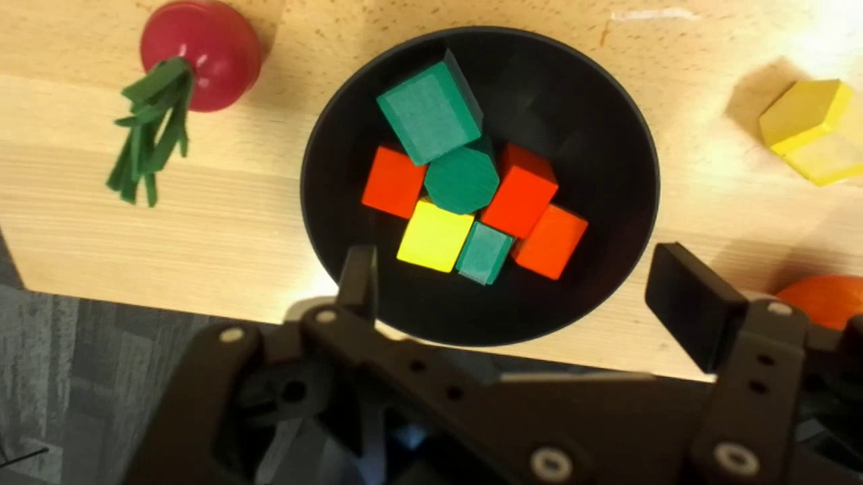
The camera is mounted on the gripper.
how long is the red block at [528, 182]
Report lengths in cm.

About 4.7 cm.

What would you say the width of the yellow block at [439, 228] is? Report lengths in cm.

About 3.3 cm.

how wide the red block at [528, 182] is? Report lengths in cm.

About 2.8 cm.

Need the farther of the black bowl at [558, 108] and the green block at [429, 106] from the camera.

The black bowl.

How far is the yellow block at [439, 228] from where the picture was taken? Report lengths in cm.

About 27.6 cm.

